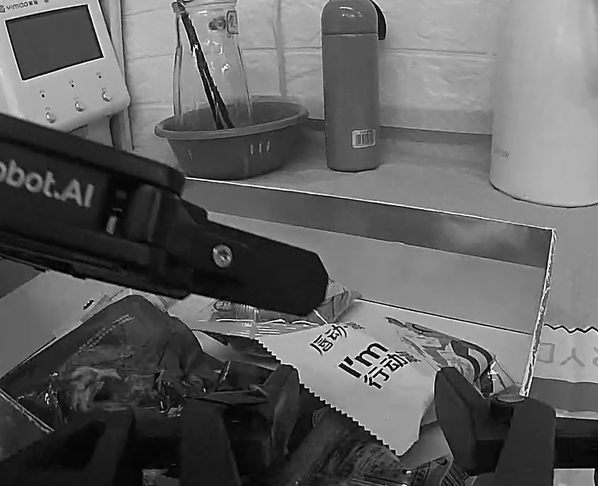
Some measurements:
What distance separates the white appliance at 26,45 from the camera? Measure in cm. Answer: 60.0
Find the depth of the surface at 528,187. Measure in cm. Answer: 45.6
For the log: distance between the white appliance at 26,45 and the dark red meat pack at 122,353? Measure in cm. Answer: 57.8
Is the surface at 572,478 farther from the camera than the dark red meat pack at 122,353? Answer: no
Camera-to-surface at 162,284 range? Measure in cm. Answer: 10.6
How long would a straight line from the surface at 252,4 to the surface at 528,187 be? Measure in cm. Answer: 43.3
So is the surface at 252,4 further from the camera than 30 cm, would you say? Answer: yes
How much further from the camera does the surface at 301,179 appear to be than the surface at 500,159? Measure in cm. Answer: 7.5
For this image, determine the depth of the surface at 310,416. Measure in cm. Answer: 19.0
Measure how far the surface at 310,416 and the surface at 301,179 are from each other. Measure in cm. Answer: 39.0
